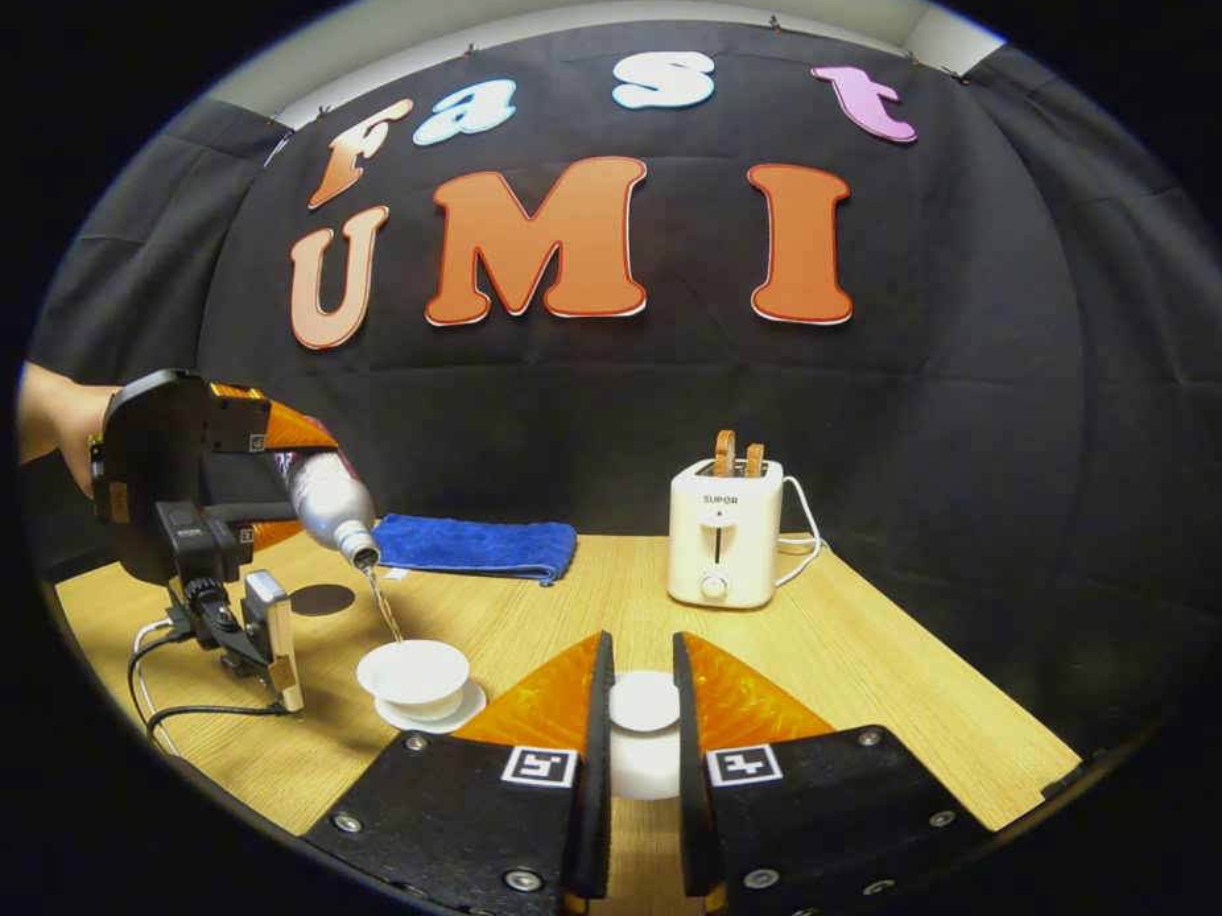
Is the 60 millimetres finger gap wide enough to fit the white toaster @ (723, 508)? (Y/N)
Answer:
N
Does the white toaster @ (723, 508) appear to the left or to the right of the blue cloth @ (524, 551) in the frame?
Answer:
right
